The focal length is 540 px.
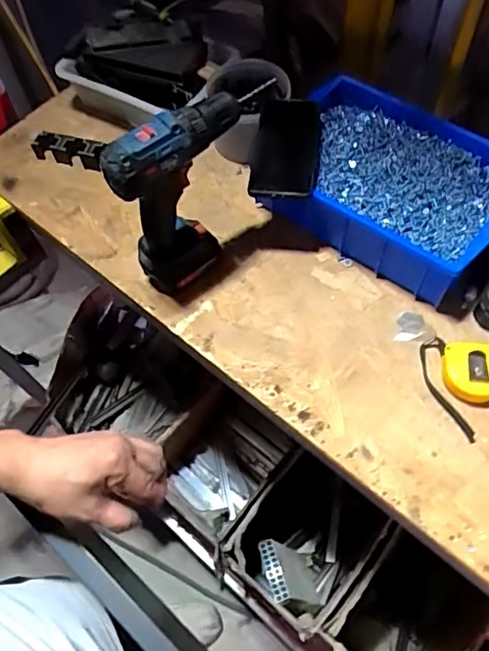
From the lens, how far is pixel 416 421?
0.586 meters

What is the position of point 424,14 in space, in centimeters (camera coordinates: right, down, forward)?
(26.8, -46.2, 80.1)

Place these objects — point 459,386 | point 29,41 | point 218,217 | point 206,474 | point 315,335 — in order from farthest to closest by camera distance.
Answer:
point 206,474, point 29,41, point 218,217, point 315,335, point 459,386

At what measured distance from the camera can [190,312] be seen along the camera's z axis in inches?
26.28

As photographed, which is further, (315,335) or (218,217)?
(218,217)

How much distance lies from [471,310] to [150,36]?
2.057ft

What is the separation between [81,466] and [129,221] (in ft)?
1.322

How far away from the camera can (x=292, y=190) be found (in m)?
0.624

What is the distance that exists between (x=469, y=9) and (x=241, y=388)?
59.3 centimetres

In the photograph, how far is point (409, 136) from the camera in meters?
0.696

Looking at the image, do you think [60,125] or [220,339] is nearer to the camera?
[220,339]

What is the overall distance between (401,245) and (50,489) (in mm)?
434

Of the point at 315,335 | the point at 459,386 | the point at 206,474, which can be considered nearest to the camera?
the point at 459,386

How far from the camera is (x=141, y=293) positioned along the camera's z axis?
0.685 metres

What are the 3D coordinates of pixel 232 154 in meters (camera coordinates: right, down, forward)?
(-0.018, -0.256, 0.808)

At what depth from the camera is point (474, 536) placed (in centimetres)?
53.0

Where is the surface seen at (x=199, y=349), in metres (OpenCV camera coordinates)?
(-0.055, 0.029, 0.648)

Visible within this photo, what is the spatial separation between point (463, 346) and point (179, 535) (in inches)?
38.85

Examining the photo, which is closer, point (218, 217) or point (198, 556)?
point (218, 217)

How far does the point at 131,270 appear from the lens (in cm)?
71.9

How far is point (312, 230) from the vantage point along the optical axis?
0.689m

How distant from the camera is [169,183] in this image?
0.546 meters

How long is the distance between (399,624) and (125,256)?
91.0 cm
